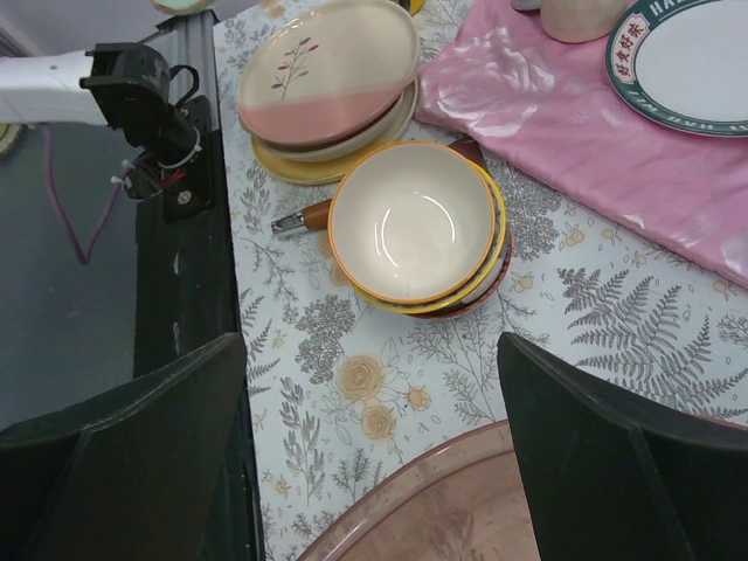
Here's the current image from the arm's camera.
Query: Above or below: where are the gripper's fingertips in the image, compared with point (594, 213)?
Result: In the image, the gripper's fingertips are below point (594, 213).
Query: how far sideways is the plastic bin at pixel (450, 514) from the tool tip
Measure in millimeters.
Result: Approximately 57mm right.
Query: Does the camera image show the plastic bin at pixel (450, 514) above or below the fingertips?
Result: In the camera image, the plastic bin at pixel (450, 514) is below the fingertips.
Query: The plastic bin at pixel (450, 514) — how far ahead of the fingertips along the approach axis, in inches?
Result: I'd say 0.2in.
